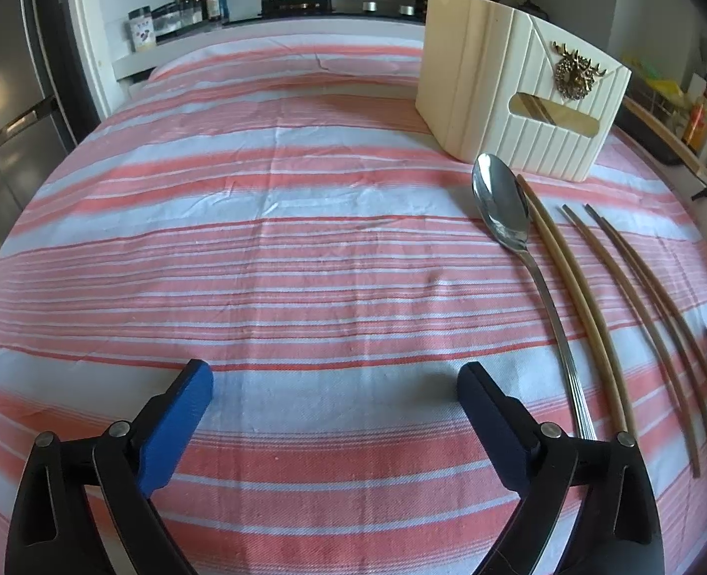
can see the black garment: nope
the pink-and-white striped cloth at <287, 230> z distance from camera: 0.153 m
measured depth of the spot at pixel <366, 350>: 0.119 m
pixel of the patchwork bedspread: not in view
